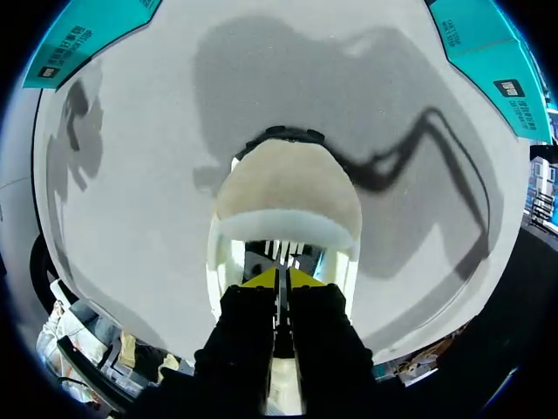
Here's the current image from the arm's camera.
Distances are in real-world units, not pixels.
The spot at x=386, y=259 and the spot at x=409, y=306 sit about 13.6 cm from each other.
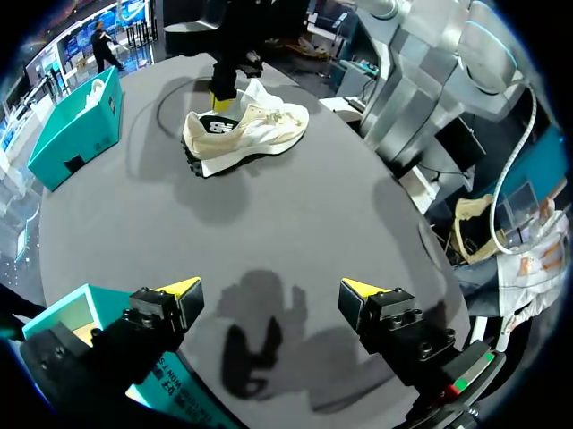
The spot at x=390, y=305 and the spot at x=280, y=105 sit about 37.3 cm from each other.
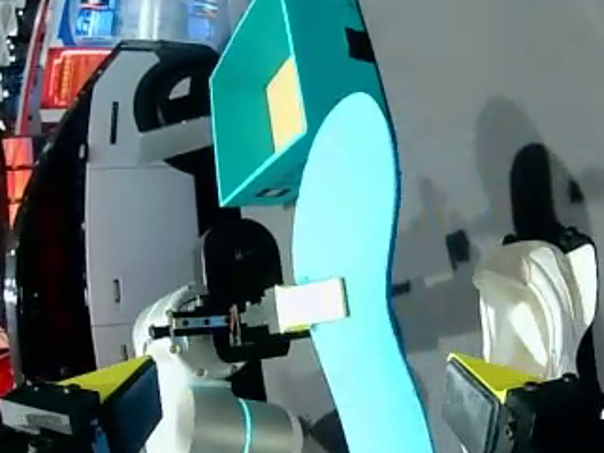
The spot at x=337, y=27 and the spot at x=475, y=294 sit about 41.3 cm from each other.
